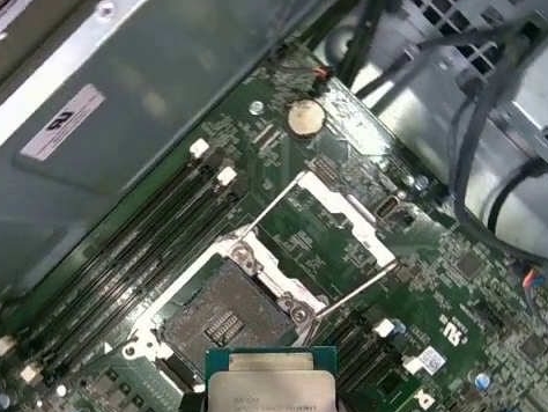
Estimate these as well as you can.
the cpu cover @ <357, 226> distance from lens: 26.0 cm
pixel <276, 235> camera range: 25.8 cm
distance camera to pixel <97, 242>: 25.0 cm
pixel <426, 154> depth estimate: 28.0 cm
pixel <426, 190> range from camera: 26.4 cm
more distant: pixel <370, 229> or pixel <74, 102>: Pixel <370, 229>
pixel <226, 296> depth from viewpoint: 24.8 cm
